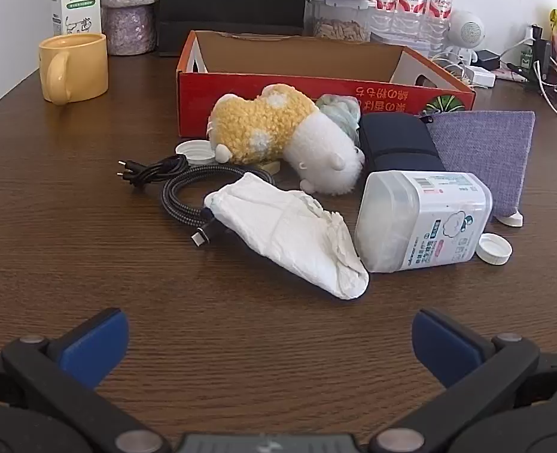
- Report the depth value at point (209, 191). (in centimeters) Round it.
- Its depth is about 37cm.
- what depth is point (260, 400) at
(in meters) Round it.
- It's about 0.21m away.
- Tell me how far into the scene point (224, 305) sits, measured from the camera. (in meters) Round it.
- It's roughly 0.27m from the lens.
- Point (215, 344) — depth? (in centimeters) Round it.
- About 24cm.
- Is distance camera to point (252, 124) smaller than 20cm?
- no
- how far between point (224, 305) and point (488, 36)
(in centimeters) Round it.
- About 93cm, straight-line.
